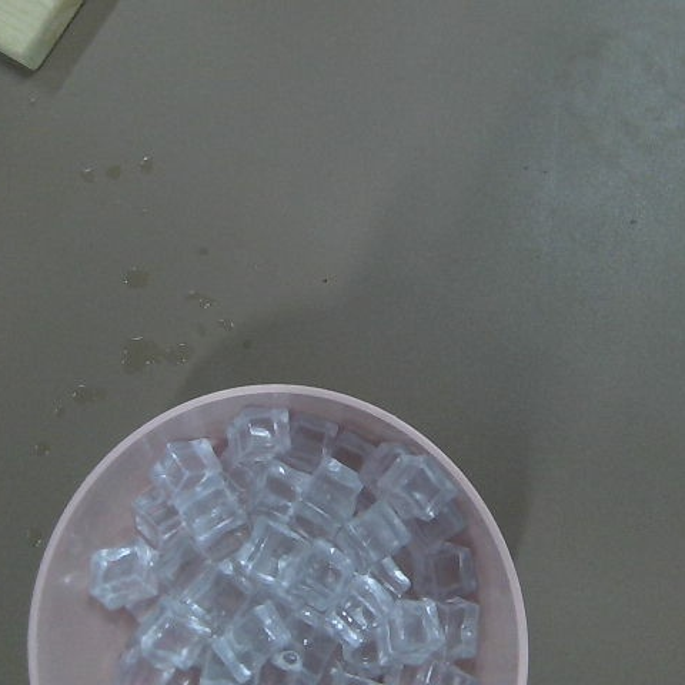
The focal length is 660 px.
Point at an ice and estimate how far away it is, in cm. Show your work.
Location: (122, 571)
Edge pixels: (116, 548), (131, 602)
Span in the image = sqrt((131 - 116)^2 + (602 - 548)^2) = 56 px
True span ≈ 2.5 cm
Distance from the camera = focal length * true span / span in the image = 660 * 2.5 / 56 = 29.5 cm
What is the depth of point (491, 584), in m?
0.273
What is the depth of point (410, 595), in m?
0.300
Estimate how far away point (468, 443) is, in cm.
35.6
